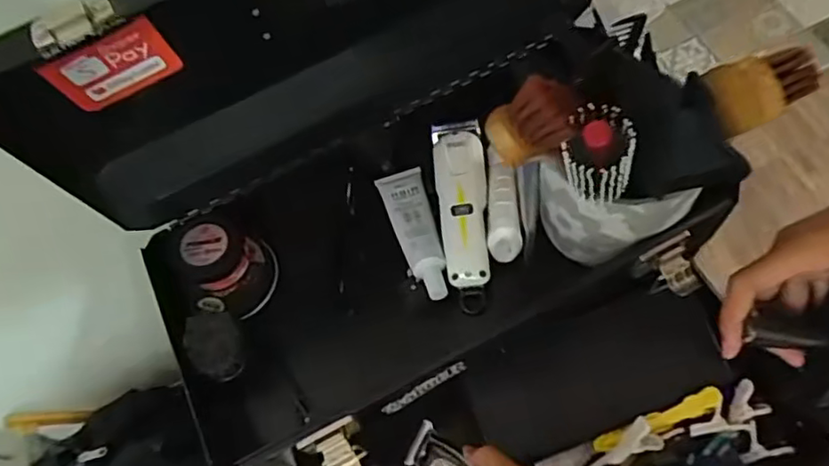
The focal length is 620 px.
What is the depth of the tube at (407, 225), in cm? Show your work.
Edges: (396, 173), (436, 300)
Physical size ≈ 11.9 cm
Size in pixels = √((436 − 396)² + (300 − 173)²) = 133 px
Distance = focal length × physical size ÷ size in pixels = 620 × 11.9 ÷ 133 = 55.5 cm
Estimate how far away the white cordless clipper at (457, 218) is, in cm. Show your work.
Edges: (456, 122), (475, 315)
Physical size ≈ 17.1 cm
Size in pixels = √((475 − 456)² + (315 − 122)²) = 194 px
Distance = focal length × physical size ÷ size in pixels = 620 × 17.1 ÷ 194 = 54.6 cm
